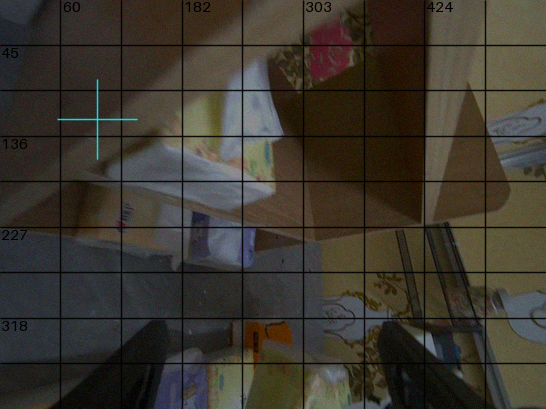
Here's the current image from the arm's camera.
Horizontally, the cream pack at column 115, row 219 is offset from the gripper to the left.
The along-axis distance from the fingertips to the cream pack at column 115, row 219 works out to 4.9 in.
